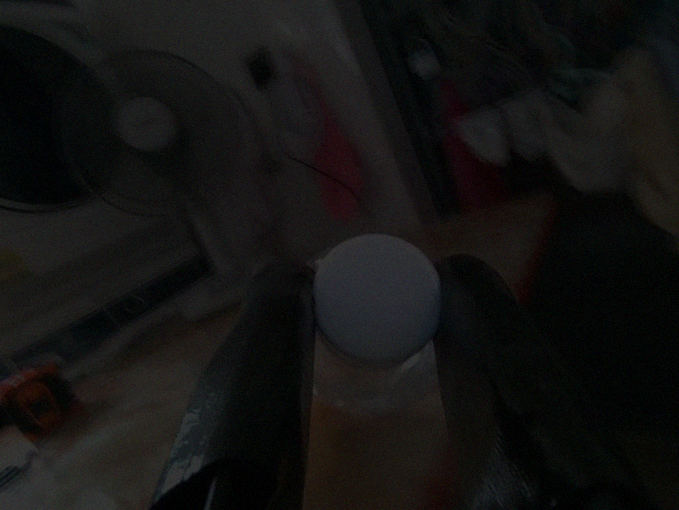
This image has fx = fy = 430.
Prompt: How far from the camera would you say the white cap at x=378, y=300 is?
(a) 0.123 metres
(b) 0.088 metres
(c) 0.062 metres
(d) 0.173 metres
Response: b

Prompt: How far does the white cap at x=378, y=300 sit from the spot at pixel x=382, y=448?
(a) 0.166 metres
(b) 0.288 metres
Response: b

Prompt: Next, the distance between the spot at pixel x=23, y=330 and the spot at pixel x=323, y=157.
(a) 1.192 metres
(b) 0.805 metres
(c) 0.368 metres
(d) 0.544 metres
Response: b

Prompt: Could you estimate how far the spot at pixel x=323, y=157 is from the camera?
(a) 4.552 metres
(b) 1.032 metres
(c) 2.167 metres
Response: b

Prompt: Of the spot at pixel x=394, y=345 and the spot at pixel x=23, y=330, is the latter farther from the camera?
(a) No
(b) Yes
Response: b

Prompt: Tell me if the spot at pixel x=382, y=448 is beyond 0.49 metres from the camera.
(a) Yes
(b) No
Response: b

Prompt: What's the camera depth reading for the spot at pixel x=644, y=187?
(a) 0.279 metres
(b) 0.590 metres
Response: b

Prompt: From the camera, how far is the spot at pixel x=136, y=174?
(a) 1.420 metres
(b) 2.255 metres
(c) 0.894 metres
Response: c

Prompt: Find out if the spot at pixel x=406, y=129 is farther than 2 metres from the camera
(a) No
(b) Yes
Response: a

